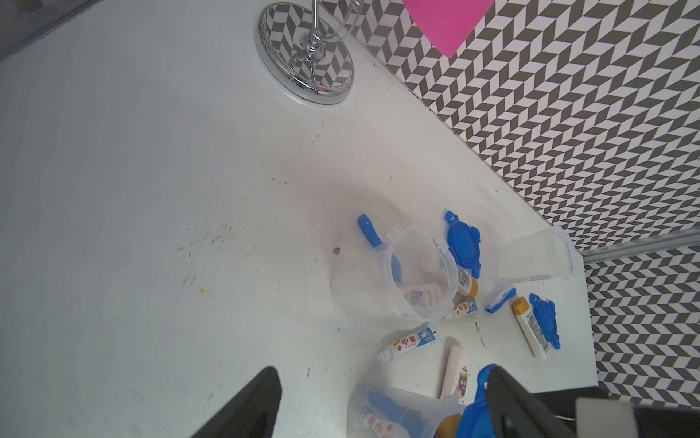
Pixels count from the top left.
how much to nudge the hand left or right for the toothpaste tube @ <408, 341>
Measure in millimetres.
51 mm right
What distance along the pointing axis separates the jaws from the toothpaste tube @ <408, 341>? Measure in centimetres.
about 18.0 cm
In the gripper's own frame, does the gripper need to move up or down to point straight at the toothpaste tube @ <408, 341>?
down
